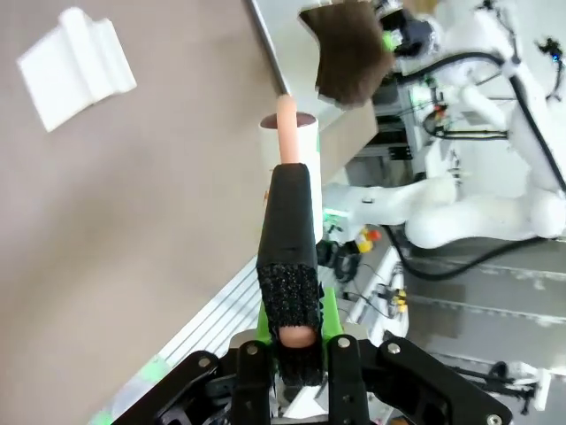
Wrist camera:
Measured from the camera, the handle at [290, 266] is 102 mm away.
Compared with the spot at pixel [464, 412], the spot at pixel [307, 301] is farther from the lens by 38 mm.
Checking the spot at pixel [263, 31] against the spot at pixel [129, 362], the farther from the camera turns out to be the spot at pixel [263, 31].
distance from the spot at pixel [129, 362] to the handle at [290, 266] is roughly 432 mm
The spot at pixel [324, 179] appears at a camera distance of 768 mm.
